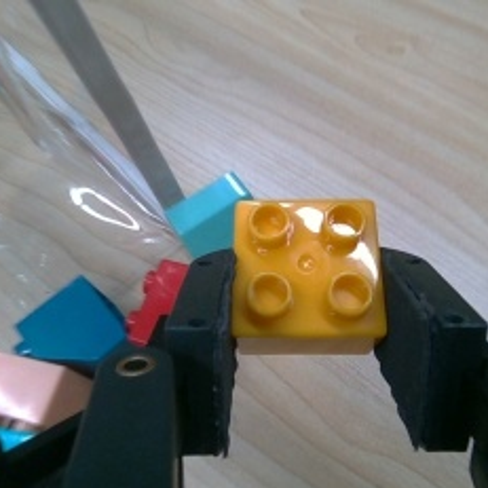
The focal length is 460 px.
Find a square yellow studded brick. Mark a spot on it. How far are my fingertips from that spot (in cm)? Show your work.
Where the fingertips would meet: pixel (303, 281), depth ≈ 11.2 cm
Square yellow studded brick: pixel (307, 277), depth ≈ 9.4 cm
Forward = object depth - fingertip depth = 9.4 - 11.2 = -1.8 cm
Right of the fingertips ≈ -0.1 cm
Down from the fingertips ≈ -0.2 cm
Total distance = √(forward² + right² + down²) = √((-1.8)² + (-0.1)² + (-0.2)²) = 1.8 cm
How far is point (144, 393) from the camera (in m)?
0.063
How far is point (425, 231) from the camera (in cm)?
19.6
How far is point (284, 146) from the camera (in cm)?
22.2
